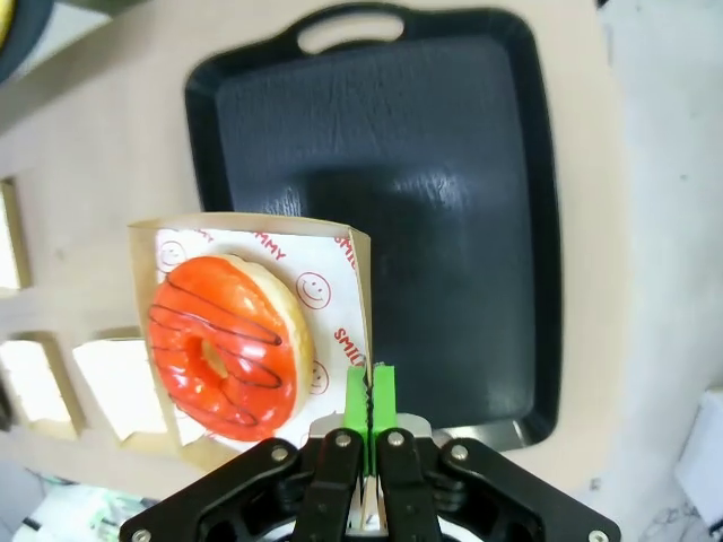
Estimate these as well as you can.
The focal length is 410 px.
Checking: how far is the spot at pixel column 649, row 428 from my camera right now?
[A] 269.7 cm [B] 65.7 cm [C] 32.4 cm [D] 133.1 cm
[D] 133.1 cm
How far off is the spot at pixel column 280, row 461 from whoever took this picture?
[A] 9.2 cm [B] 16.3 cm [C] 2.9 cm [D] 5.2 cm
[A] 9.2 cm
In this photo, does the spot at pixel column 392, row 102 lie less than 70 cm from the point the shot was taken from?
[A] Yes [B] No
[A] Yes
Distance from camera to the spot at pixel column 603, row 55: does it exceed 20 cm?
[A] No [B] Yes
[B] Yes
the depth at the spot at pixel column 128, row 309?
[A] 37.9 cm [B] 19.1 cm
[A] 37.9 cm
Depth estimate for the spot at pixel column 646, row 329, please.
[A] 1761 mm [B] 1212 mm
[B] 1212 mm
